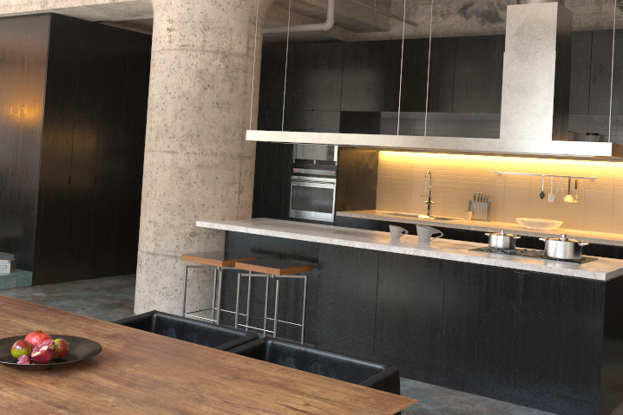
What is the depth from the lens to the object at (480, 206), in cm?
917.8
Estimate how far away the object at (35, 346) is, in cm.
285.4
